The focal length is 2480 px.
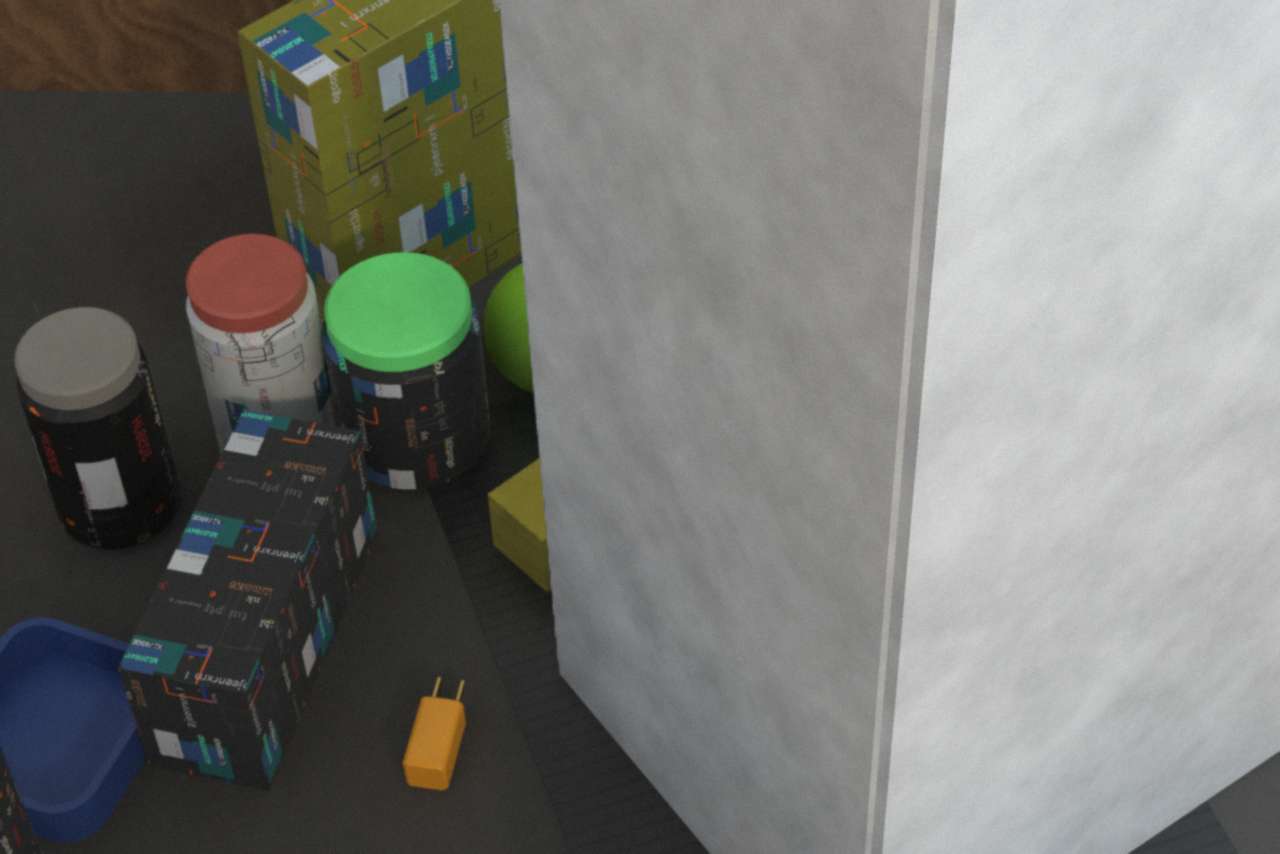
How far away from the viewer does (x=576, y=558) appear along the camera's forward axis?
3.971 ft

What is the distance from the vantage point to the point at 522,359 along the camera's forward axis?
1.405 meters

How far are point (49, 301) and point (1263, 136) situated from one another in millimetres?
871

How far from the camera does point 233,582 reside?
1256 mm

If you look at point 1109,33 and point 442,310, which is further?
point 442,310

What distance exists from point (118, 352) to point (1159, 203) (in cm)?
64.0

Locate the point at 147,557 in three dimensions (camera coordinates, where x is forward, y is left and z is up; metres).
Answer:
(1.382, 0.275, -0.073)

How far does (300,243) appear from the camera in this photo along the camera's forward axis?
1442mm

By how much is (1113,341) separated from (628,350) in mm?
223

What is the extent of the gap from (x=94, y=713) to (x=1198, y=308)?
2.167 feet

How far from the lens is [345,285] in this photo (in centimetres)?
135.6

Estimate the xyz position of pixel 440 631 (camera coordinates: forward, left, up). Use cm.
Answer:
(134.3, 10.8, -11.1)

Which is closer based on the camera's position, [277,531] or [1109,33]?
[1109,33]

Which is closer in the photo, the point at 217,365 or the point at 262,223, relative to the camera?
the point at 217,365

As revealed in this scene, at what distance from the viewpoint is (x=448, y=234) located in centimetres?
147.0

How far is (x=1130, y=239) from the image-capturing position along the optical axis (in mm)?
856

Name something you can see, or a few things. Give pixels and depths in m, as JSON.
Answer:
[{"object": "jar", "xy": [258, 333], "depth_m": 1.323}, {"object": "charger", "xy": [435, 740], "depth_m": 1.269}]

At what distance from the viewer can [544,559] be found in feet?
4.377
